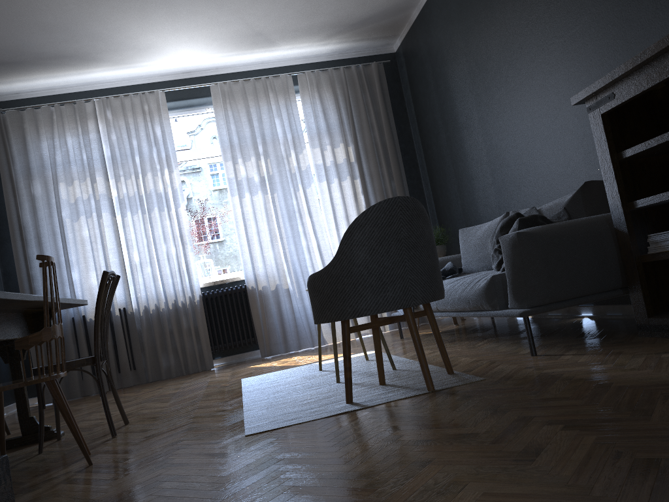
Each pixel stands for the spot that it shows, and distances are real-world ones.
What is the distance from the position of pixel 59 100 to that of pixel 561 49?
466 cm

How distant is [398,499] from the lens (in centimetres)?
127

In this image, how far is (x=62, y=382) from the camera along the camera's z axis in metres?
5.36

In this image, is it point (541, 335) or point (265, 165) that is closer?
point (541, 335)

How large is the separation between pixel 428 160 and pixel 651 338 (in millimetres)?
3727

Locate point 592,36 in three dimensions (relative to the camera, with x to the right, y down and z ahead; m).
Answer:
(1.44, -1.25, 3.24)

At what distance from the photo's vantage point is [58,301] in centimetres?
240

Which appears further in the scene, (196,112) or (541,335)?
(196,112)

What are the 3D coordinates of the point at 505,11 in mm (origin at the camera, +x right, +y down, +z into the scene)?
(1201, -1741, 4056)

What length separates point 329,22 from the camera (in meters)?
5.48

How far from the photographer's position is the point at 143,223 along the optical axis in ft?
18.3

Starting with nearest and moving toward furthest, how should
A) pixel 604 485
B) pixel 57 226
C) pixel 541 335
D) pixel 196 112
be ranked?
pixel 604 485 < pixel 541 335 < pixel 57 226 < pixel 196 112

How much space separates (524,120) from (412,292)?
7.43 feet

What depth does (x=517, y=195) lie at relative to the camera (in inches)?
172

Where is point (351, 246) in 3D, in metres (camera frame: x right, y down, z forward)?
(0.07, -0.06, 2.37)

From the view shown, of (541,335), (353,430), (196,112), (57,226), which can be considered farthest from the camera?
(196,112)

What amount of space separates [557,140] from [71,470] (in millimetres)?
3287

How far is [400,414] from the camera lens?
6.79 feet

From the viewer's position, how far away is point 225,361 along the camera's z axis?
574 centimetres

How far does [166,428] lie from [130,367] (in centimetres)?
294

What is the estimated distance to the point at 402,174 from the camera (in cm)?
606

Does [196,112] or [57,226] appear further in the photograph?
[196,112]

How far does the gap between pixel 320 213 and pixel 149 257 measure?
172 cm
